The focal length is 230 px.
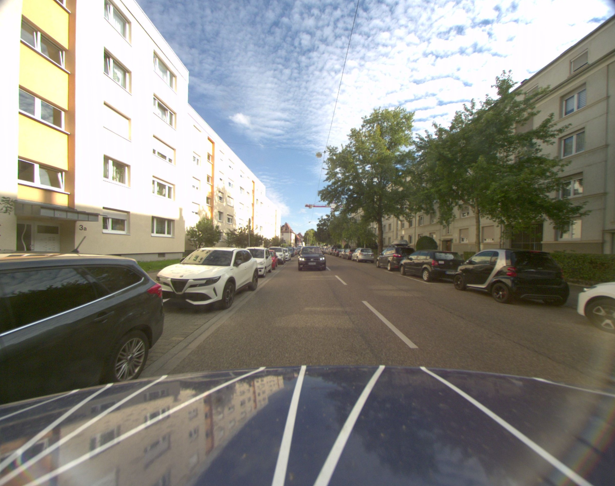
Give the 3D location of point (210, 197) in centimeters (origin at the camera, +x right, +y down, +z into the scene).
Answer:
(-1235, -576, 2966)

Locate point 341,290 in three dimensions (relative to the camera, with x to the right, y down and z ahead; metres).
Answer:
(1.26, 1.76, 8.44)

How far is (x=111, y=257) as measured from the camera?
12845mm

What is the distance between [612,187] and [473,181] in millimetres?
10078

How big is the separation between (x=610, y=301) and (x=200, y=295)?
25.9 feet

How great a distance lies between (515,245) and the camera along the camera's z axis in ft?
72.1

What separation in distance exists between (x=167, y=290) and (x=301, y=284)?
6069 millimetres

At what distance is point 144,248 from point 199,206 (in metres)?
12.6

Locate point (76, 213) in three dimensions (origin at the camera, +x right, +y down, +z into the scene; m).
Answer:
(-10.69, -1.34, 10.62)

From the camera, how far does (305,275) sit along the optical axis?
13.6m

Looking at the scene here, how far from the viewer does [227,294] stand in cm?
577

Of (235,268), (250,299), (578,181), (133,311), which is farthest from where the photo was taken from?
(578,181)

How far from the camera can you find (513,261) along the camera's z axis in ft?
20.9

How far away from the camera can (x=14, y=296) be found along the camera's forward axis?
1708mm

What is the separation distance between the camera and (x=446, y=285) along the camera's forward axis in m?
9.85

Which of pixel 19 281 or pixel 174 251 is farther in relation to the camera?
pixel 174 251

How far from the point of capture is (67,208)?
10588mm

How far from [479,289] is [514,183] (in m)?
6.98

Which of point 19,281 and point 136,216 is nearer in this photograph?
point 19,281

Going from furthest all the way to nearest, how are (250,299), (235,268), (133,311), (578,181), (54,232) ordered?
(578,181), (54,232), (250,299), (235,268), (133,311)

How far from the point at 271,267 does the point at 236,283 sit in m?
7.91

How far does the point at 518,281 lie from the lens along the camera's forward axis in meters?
6.24

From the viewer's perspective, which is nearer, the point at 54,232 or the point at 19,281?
the point at 19,281
